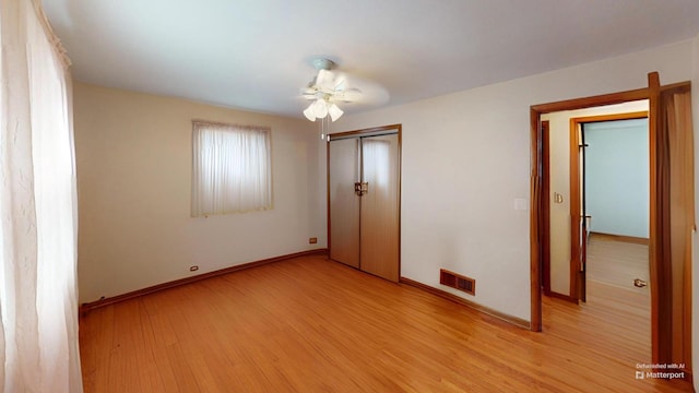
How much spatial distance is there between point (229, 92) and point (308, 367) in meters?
2.92

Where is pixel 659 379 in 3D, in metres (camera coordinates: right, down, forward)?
(2.20, 1.30, 1.93)

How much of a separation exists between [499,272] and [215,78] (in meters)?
3.44

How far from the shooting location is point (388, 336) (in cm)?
246

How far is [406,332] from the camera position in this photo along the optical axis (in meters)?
2.53

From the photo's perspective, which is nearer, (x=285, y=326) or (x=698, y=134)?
(x=698, y=134)

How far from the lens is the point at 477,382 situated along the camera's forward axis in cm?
191

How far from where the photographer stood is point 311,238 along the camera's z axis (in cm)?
495

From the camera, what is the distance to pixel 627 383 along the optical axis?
1.89m

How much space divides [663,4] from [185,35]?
281 centimetres

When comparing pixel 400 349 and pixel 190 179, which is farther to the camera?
pixel 190 179

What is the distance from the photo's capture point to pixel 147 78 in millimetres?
2654

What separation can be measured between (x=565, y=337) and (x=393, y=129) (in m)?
2.85

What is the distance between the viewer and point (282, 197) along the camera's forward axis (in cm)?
456

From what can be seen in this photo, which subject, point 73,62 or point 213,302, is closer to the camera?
point 73,62

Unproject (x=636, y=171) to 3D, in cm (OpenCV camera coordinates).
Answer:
(593, -51, 560)

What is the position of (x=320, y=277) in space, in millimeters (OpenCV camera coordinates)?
(-413, 1160, 3859)

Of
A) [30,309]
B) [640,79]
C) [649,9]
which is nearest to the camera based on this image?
[30,309]

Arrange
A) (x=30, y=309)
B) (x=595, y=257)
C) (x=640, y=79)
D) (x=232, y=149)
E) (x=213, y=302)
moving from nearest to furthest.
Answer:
(x=30, y=309) → (x=640, y=79) → (x=213, y=302) → (x=232, y=149) → (x=595, y=257)

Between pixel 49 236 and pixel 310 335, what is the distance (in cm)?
193

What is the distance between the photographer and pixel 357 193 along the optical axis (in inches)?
165

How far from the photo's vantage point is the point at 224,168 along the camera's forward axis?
3.88 m

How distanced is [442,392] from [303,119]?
419cm
